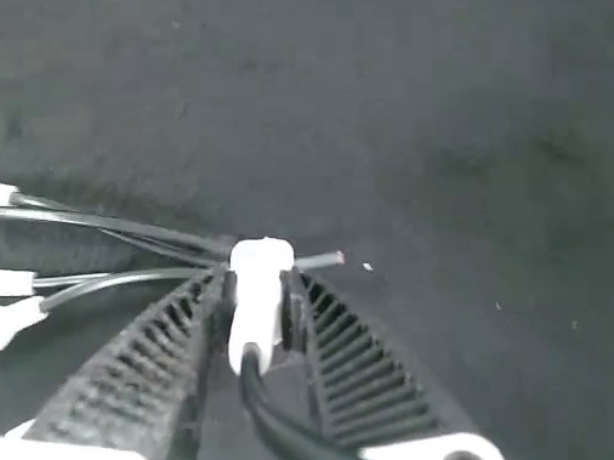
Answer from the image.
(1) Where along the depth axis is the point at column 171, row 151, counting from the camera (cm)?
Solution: 23.2 centimeters
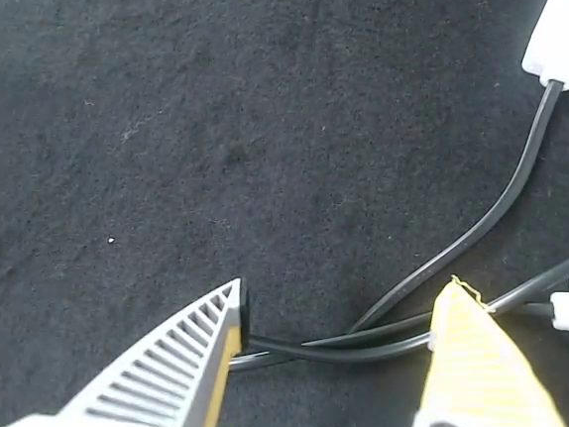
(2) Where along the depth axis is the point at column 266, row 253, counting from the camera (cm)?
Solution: 18.3 centimeters
